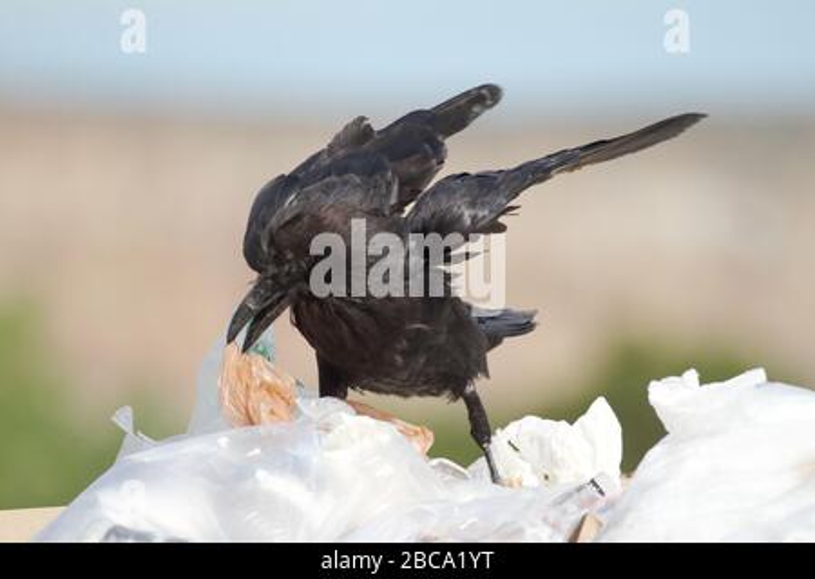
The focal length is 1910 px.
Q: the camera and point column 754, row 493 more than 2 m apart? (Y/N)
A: N
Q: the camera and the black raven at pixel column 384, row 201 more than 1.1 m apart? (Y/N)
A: Y
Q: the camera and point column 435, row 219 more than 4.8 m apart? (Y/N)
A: N
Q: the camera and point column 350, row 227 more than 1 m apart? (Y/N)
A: Y
